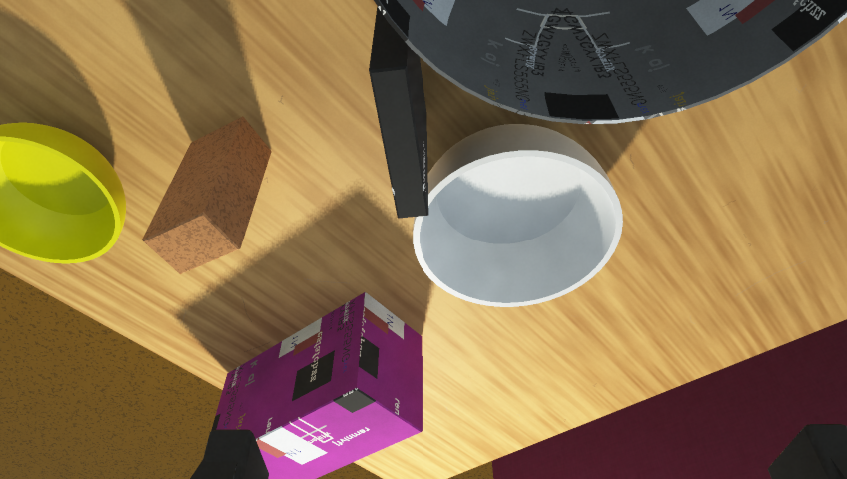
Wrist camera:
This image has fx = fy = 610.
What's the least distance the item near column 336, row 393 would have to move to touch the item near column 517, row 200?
7 centimetres
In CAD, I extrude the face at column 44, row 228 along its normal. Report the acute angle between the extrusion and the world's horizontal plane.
29 deg
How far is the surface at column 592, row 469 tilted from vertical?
0 deg
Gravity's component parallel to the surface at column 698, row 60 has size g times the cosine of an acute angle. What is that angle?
6 deg
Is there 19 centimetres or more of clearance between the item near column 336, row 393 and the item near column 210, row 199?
no
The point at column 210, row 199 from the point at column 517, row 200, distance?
16 centimetres
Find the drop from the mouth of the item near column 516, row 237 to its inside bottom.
4 centimetres
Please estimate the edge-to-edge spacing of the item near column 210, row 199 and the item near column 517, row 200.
8 centimetres
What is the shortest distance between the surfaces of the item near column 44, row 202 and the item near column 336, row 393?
14 centimetres
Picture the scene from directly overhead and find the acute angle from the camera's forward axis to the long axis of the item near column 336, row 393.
51 deg
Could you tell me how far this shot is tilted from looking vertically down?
42 deg
